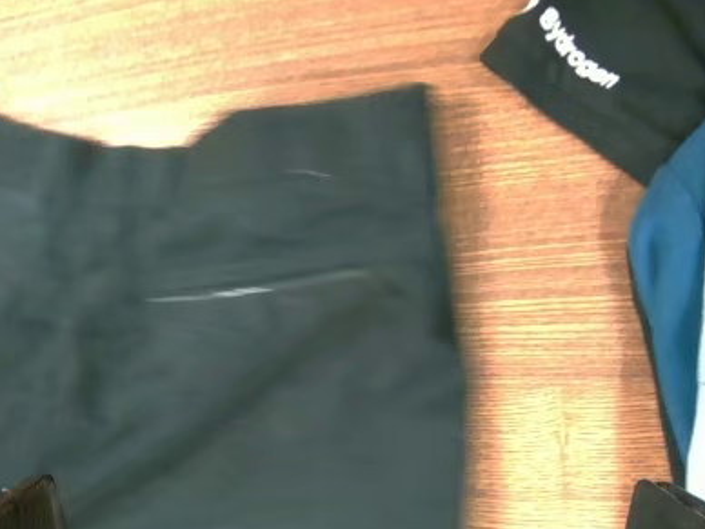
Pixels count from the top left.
Input: Would rotating the camera to the right push the black fabric at (135, 320) further from the centre of view?
Output: yes
Input: To move the blue cloth at (673, 219) toward the frame edge it is already nearest, should the wrist yaw left or right?
Output: left
